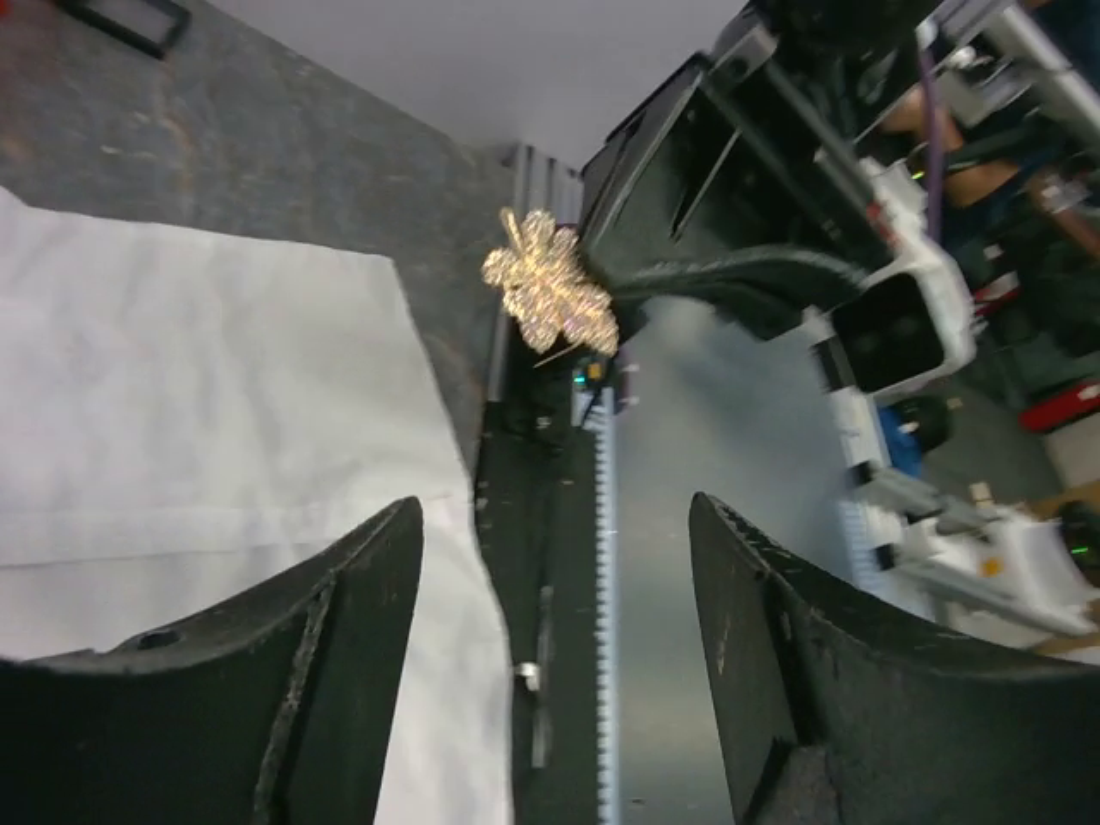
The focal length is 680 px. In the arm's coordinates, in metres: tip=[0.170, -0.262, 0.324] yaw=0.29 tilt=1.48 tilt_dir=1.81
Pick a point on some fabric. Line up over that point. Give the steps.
Fabric: at (219, 399)
Going straight down, the gripper lands at: (271, 717)
Offset right in the image ≈ -0.076 m
Offset up in the image ≈ 0.190 m
Image right, in the arm's axes = (cos(yaw), sin(yaw)) = (cos(0.29), sin(0.29)) = (0.958, 0.286)
Image up, in the arm's axes = (-sin(yaw), cos(yaw)) = (-0.286, 0.958)
Move = offset right × image right + offset up × image up = -0.076 × (0.958, 0.286) + 0.190 × (-0.286, 0.958) = (-0.127, 0.160) m
New position = tip + move = (0.170, -0.262) + (-0.127, 0.160) = (0.043, -0.102) m
Length of the move = √((-0.127)² + 0.160²) = 0.204 m
Lined up before the move (within 0.02 m)? 0.204 ≥ 0.02, so no
